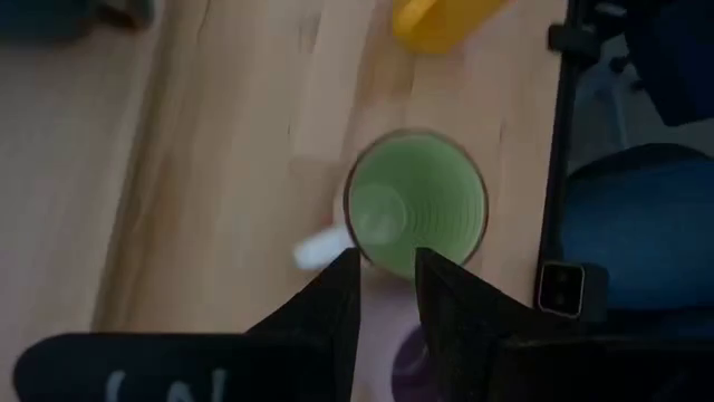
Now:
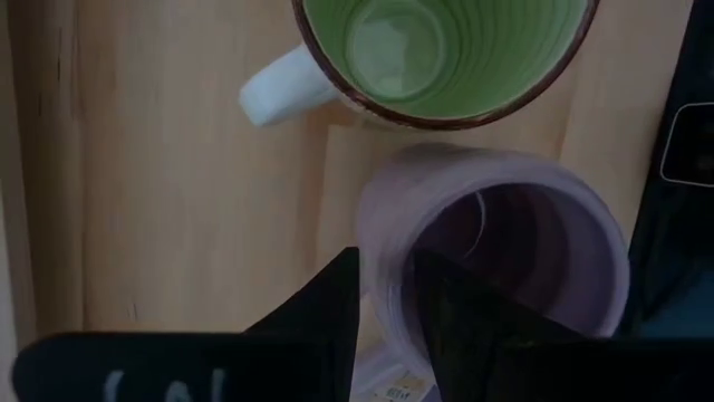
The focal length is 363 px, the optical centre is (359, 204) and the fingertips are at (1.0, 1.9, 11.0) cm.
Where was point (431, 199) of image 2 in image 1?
[400, 330]
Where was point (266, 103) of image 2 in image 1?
[311, 258]
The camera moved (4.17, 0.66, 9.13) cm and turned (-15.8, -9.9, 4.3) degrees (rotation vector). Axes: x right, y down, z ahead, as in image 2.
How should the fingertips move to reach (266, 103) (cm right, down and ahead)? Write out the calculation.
Same point in image 1: (311, 258)
Lens distortion: small
Without the rotation = (311, 258) rotated by (15.8, 9.9, -4.3) degrees = (375, 158)
Disparity in x = 375 - 266 = 109 px
Pixels from centre = 375 - 359 = 16 px
Depth = (focal length × move right - pixels from centre × move ahead) / disparity = (363 × 4.17 - 16 × 9.13) / 109 = (1513.71 - 146.08) / 109 = 1367.63 / 109 = 12.5 cm
Right of the camera = (x - centre x) × depth / focal length = (266 - 359) × 12.5 / 363 = -3.2 cm
Down from the camera = (y - centre y) × depth / focal length = (103 - 204) × 12.5 / 363 = -3.5 cm
Offset = (right, down, depth) - fingertips = (-3.2, -3.5, 12.5) - (1.0, 1.9, 11.0) = (-4.2, -5.4, 1.5) cm
Would closing now pinch that exact spot? no
